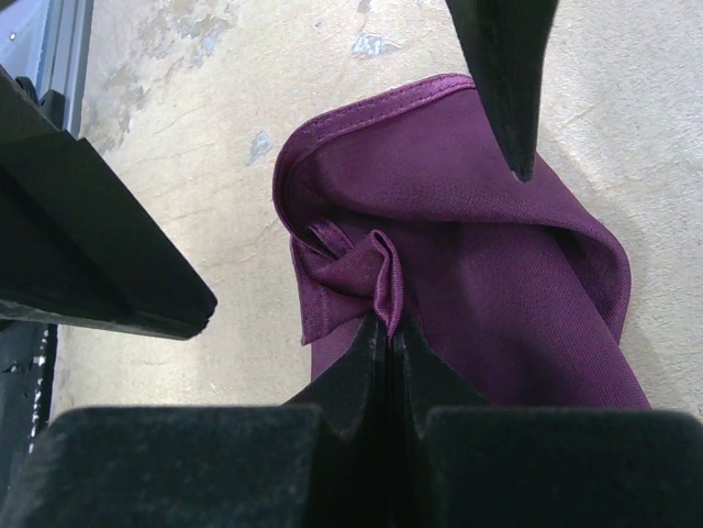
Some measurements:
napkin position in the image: x=481, y=264
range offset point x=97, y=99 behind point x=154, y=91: 2.3 inches
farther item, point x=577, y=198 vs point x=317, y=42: point x=317, y=42
